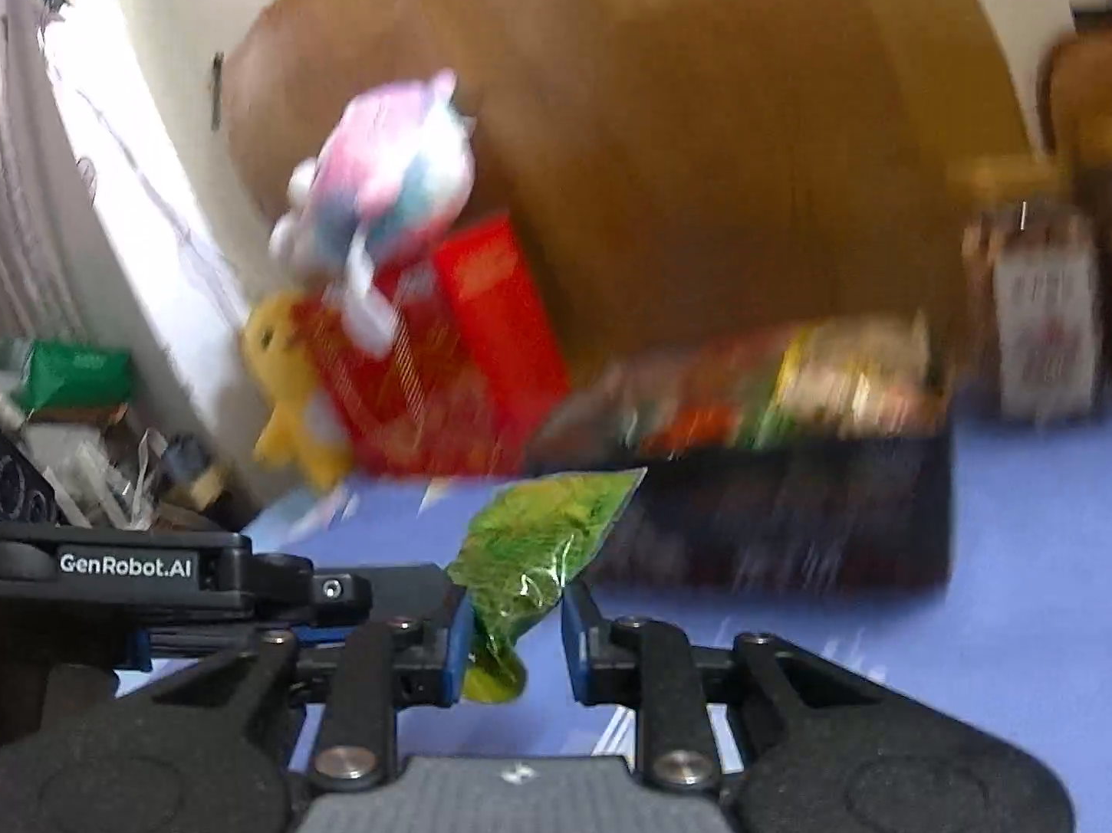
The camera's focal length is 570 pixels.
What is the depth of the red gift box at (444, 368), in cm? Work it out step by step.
Physical span ≈ 18.3 cm
Endpoints: (400, 266), (490, 475)
Apparent span = √((490 - 400)² + (475 - 266)²) = 228 px
Distance from the camera = focal length · physical span / apparent span = 570 · 18.3 / 228 = 45.8 cm
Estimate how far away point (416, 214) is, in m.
0.391
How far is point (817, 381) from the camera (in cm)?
25.8
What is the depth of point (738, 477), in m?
0.221
